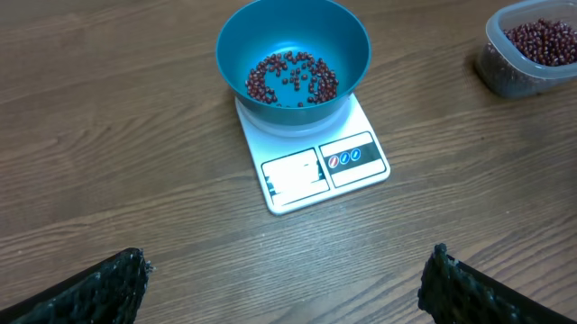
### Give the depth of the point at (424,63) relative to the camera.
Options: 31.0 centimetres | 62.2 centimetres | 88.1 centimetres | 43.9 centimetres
43.9 centimetres

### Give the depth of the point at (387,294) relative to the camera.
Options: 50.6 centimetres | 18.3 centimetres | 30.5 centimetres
30.5 centimetres

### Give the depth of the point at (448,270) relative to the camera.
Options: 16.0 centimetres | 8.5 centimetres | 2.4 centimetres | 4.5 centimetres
8.5 centimetres

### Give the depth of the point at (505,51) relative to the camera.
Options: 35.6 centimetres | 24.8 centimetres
35.6 centimetres

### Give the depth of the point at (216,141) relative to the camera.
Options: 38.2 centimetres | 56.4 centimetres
38.2 centimetres

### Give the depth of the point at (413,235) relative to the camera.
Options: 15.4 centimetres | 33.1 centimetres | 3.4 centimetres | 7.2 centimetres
33.1 centimetres

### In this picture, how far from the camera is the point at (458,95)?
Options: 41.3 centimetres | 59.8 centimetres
41.3 centimetres

